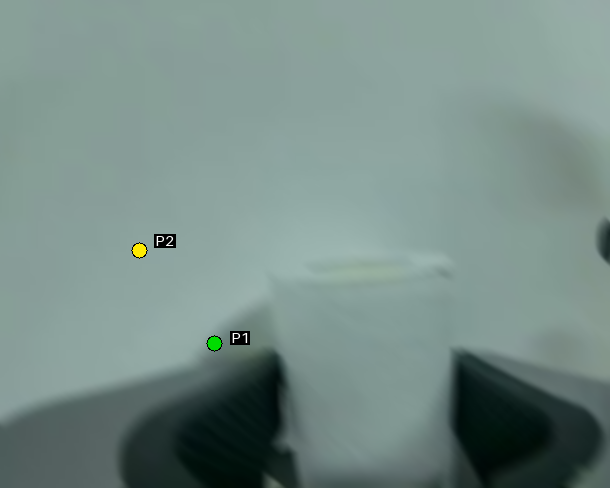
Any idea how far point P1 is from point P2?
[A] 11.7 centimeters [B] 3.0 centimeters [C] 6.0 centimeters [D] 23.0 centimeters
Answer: [C] 6.0 centimeters
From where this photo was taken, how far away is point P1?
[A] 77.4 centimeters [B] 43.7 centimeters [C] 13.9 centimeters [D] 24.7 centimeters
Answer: [C] 13.9 centimeters
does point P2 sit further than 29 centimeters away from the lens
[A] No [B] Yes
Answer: [A] No
